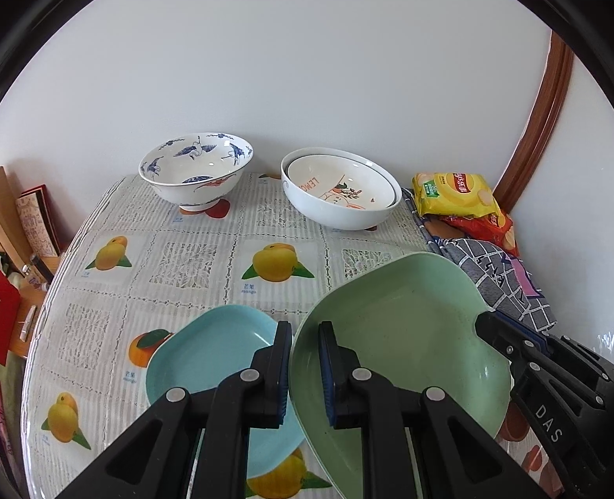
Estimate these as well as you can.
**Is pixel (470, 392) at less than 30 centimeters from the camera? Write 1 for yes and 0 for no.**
1

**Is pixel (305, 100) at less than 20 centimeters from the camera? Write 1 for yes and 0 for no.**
0

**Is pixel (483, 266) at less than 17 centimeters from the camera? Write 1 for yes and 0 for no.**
0

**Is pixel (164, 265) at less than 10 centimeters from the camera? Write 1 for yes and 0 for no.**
0

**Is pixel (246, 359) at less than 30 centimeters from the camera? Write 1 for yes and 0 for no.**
1

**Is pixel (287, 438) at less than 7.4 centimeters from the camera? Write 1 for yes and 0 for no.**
0

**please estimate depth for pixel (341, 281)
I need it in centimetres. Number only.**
30.7

